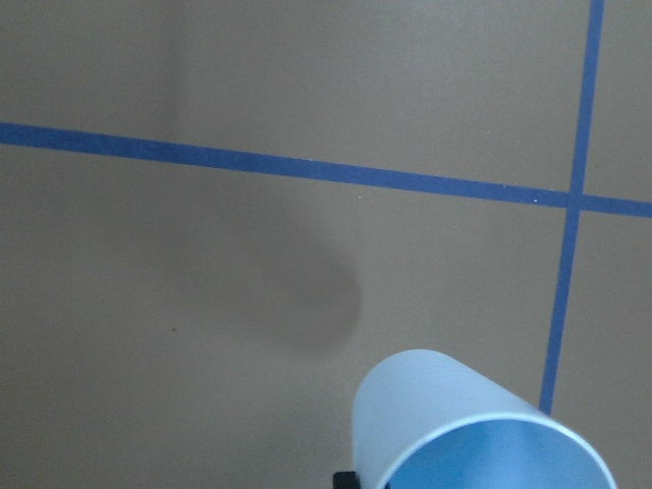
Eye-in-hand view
Operator: distance from camera to the spot at pixel (270, 75)? No need to be exact.
Robot: 10 in
Operator: Say the depth of the spot at pixel (635, 332). No need to be exact.
Robot: 13 in
Operator: dist the spot at pixel (300, 307) to the spot at pixel (215, 134)? No need to be exact.
Robot: 4 in
Operator: Report the depth value at the spot at pixel (300, 307). No need to be exact.
Robot: 10 in
Operator: Taking 20 in as the threshold, is the spot at pixel (215, 134) beyond it from the camera?
Robot: no
Operator: the depth at the spot at pixel (498, 272)? No need to be exact.
Robot: 11 in
Operator: i need the depth for the spot at pixel (263, 329)
No need to be exact.
Robot: 10 in
